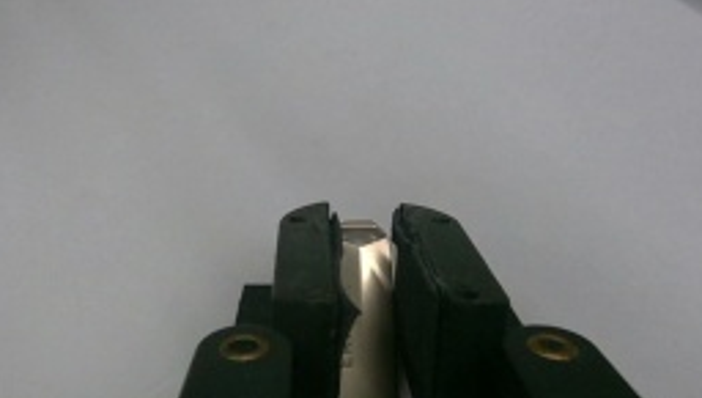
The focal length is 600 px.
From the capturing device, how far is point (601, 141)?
5.34 inches

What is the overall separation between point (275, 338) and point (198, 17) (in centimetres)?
11.5

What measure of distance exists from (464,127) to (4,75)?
114mm

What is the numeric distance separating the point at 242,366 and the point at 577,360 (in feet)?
0.119

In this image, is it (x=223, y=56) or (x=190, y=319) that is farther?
(x=223, y=56)

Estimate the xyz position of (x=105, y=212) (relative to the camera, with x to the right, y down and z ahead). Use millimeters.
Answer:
(-52, 3, 123)

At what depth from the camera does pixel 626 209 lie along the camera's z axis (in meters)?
0.126

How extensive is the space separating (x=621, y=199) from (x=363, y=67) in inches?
2.57

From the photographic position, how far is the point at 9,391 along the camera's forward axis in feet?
0.335

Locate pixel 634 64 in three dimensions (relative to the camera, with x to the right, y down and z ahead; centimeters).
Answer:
(6.8, -3.2, 14.9)

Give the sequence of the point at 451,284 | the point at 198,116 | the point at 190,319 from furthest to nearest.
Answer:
the point at 198,116, the point at 190,319, the point at 451,284

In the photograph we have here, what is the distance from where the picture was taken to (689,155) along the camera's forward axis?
134 mm

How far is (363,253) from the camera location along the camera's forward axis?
0.324 feet

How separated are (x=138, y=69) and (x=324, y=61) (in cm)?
4.6

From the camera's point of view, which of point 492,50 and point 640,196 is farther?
point 492,50

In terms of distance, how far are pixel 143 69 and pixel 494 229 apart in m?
0.092

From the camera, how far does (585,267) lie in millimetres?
118

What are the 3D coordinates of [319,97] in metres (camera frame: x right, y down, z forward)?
(-0.008, -0.024, 0.142)

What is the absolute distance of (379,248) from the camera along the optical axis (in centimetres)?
9.9

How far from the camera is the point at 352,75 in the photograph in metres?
0.146

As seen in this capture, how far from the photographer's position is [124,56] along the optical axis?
149 mm

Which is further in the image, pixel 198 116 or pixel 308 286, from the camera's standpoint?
pixel 198 116

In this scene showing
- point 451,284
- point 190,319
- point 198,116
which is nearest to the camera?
point 451,284
